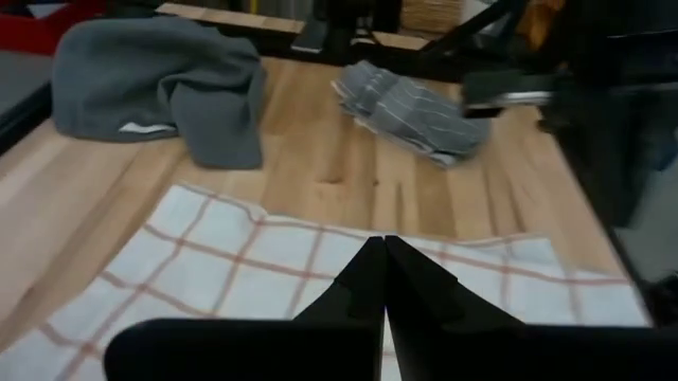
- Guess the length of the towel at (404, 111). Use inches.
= 8.5
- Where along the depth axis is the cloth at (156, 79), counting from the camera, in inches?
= 17.7
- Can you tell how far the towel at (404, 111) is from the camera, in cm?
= 46.2
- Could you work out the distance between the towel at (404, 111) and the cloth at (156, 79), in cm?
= 33.2
